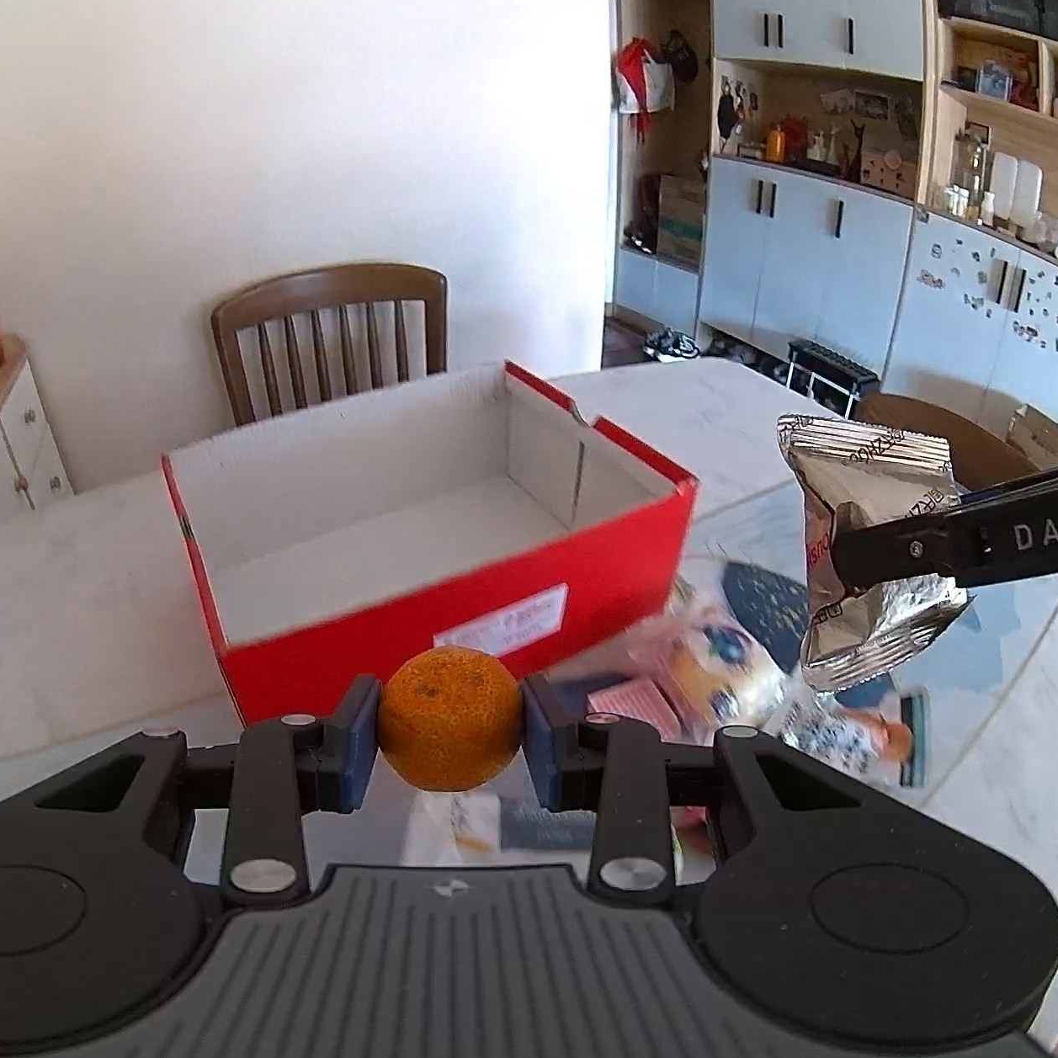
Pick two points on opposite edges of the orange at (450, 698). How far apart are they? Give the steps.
Actual size ≈ 3.1 cm
Edges: (445, 792), (454, 647)
Apparent size = √((454 − 445)² + (792 − 647)²) = 145 px
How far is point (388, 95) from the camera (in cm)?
91.5
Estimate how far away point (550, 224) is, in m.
1.143
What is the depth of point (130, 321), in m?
1.009
